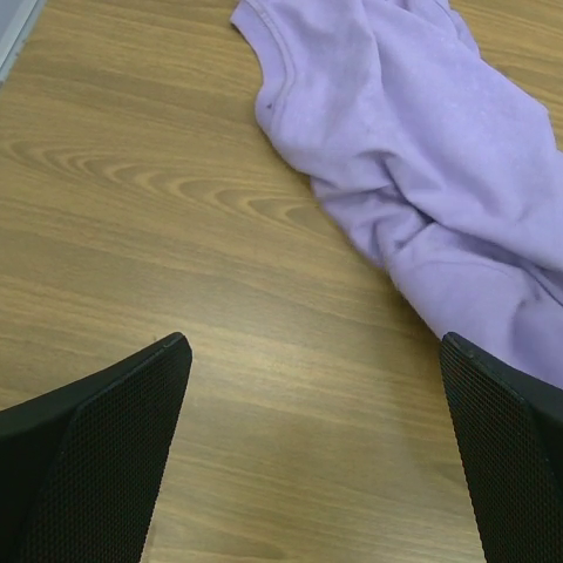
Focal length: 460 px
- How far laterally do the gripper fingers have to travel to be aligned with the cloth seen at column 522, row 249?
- Close to 12.6 cm to the right.
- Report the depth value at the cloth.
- Estimated at 28.5 cm.
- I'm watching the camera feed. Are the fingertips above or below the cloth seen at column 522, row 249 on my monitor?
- The fingertips appear below the cloth seen at column 522, row 249 in the photo.
